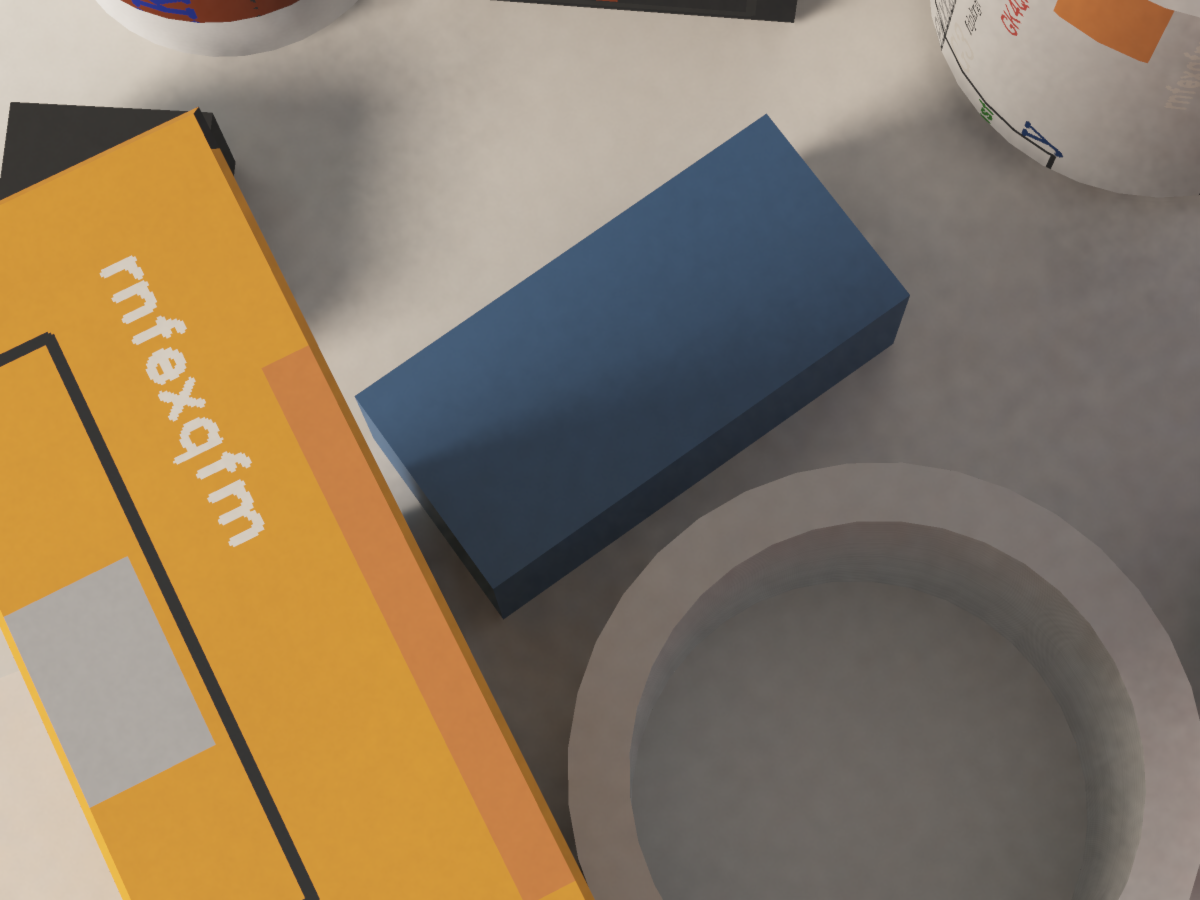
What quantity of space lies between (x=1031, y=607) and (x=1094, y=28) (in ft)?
0.296

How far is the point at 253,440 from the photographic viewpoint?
0.733 feet

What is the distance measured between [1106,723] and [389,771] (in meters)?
0.186

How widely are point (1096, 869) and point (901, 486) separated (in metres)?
0.071

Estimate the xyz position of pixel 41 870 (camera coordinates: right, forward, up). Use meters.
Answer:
(-0.084, 0.358, -0.063)

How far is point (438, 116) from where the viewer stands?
42.9 centimetres

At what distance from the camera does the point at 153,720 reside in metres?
0.217

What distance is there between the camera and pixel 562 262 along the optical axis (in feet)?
1.287

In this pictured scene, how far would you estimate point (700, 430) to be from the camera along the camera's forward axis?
1.263 ft

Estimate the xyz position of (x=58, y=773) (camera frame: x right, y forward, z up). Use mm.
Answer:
(-82, 361, -49)

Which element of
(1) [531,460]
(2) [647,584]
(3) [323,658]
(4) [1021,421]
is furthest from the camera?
(4) [1021,421]

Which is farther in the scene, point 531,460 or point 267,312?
point 531,460

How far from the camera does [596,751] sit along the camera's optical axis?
352mm

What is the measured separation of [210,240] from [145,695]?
0.044m

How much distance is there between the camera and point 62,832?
35.9cm

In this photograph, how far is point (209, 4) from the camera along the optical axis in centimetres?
41.1

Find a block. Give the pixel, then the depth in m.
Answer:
[634, 364], 0.388 m

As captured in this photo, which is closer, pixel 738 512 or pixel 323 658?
pixel 323 658
